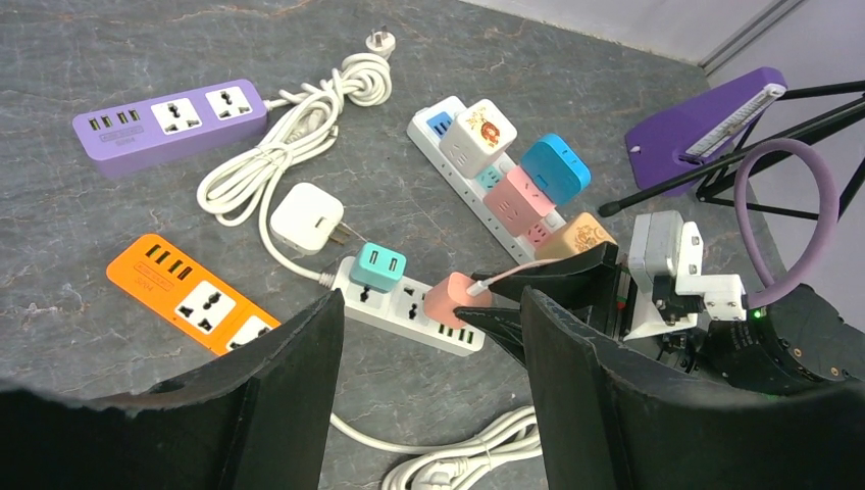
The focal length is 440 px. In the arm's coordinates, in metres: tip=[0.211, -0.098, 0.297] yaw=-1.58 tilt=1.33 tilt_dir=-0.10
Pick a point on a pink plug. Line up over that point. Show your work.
Pink plug: pixel (456, 298)
Going straight down, the gripper lands at: (323, 395)
Offset right in the picture ≈ 0.083 m
Offset up in the picture ≈ 0.065 m
Picture right, in the arm's axes = (cos(yaw), sin(yaw)) = (cos(-1.58), sin(-1.58)) = (-0.009, -1.000)
Picture up, in the arm's axes = (-sin(yaw), cos(yaw)) = (1.000, -0.009)
Move = offset right × picture right + offset up × picture up = 0.083 × (-0.009, -1.000) + 0.065 × (1.000, -0.009) = (0.064, -0.084) m
Goal = tip + move = (0.211, -0.098) + (0.064, -0.084) = (0.275, -0.182) m
Distance to move = √(0.064² + (-0.084)²) = 0.106 m
Lined up before moving (within 0.02 m)? 0.106 ≥ 0.02, so no
